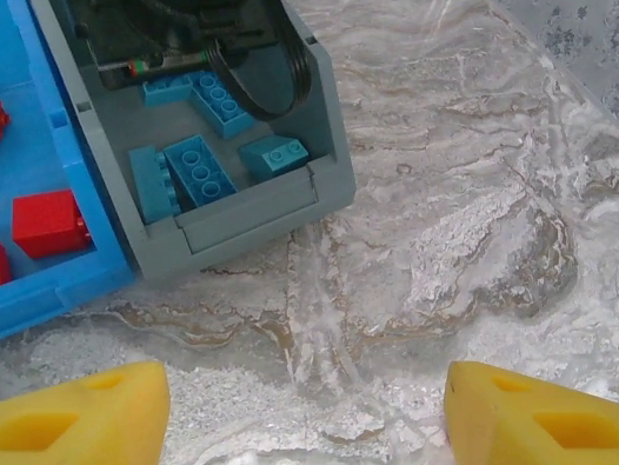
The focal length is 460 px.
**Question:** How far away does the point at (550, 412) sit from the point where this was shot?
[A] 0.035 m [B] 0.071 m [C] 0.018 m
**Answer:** [B] 0.071 m

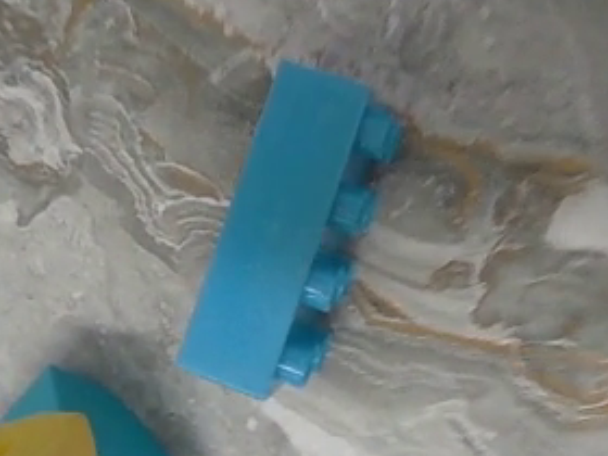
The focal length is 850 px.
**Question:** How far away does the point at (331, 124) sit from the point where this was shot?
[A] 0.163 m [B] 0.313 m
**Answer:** [A] 0.163 m

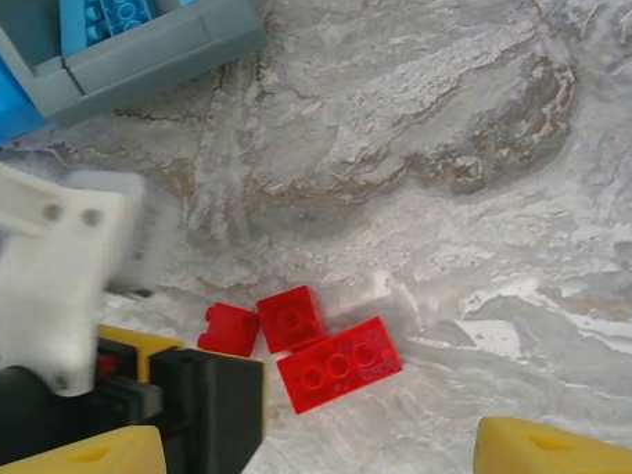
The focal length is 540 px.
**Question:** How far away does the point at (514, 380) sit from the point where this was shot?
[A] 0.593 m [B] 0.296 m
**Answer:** [B] 0.296 m

